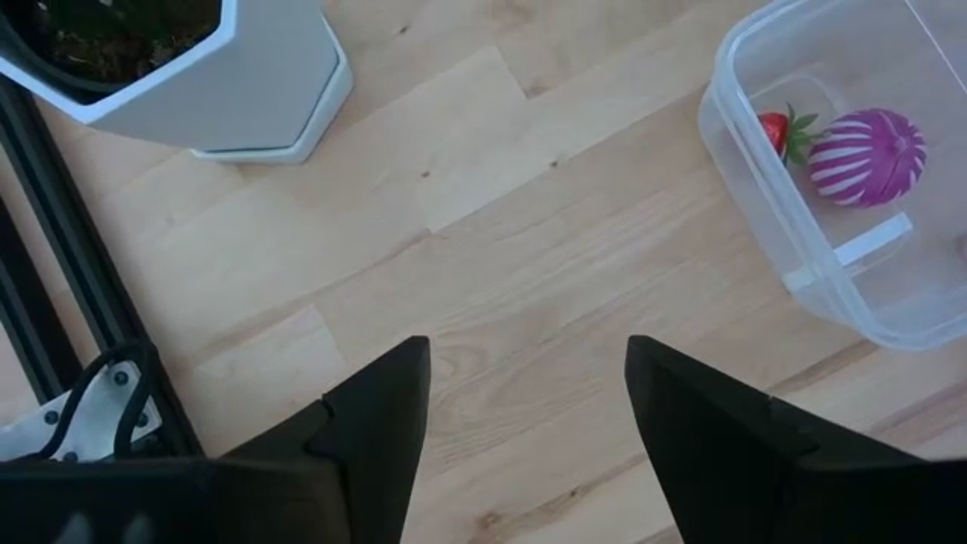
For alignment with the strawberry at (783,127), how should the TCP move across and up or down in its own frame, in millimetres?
161 millimetres right / 41 millimetres up
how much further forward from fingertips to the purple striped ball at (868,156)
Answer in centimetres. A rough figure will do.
17 centimetres
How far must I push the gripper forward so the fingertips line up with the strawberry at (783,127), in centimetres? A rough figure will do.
20 centimetres
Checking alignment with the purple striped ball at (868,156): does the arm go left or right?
right
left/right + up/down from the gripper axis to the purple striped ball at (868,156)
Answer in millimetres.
194 millimetres right / 27 millimetres up
